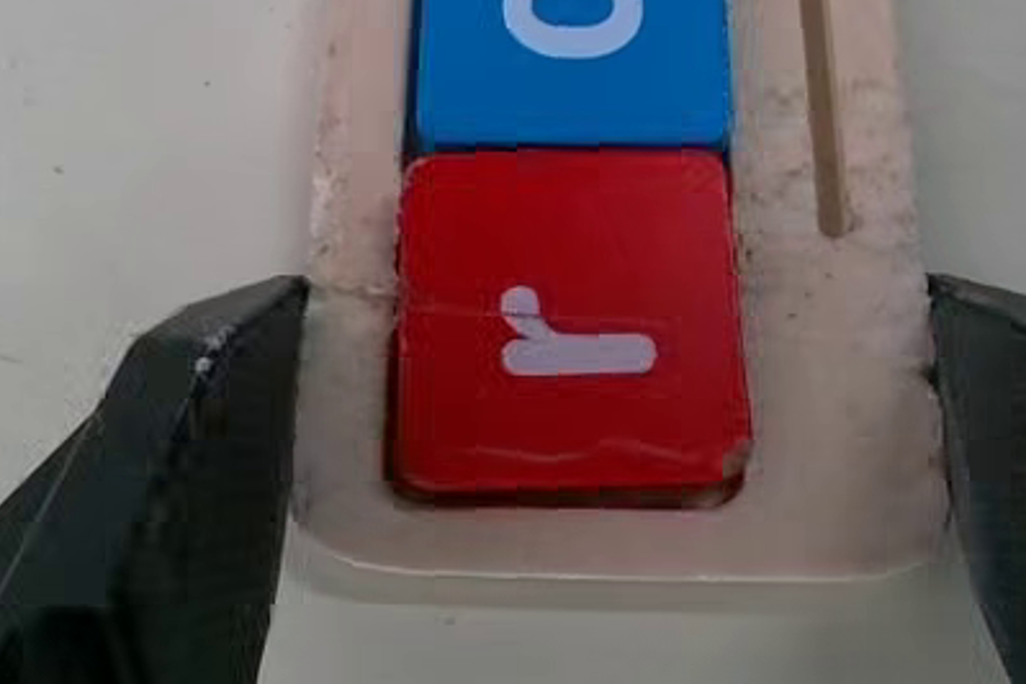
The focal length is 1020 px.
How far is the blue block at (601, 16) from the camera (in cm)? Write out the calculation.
True span ≈ 3.0 cm
Endpoints: (420, 16), (726, 16)
Span in the image = 726 − 420 = 306 px
Distance = focal length × true span ÷ span in the image = 1020 × 3.0 ÷ 306 = 10.0 cm
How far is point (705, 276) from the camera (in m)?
0.088
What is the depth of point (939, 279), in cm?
9.7
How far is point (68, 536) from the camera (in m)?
0.062
